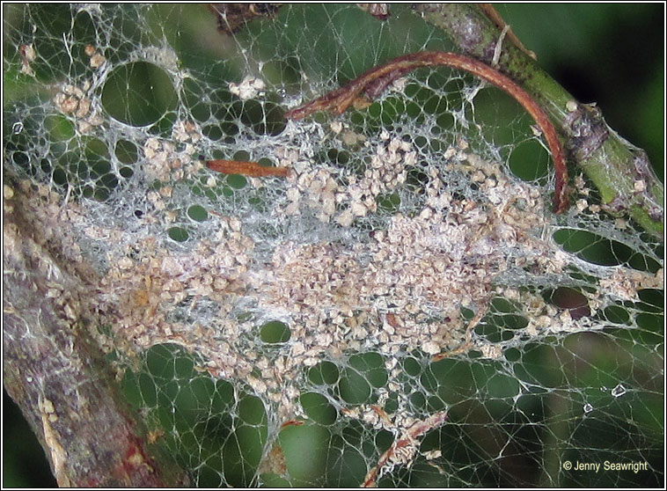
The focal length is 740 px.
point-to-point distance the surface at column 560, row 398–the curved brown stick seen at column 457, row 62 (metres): 0.025
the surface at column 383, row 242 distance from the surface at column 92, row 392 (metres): 0.022
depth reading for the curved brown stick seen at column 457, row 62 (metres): 0.049
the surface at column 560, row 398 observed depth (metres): 0.054
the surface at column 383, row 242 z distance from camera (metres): 0.051
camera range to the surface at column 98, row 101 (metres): 0.051
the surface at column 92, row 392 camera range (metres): 0.050
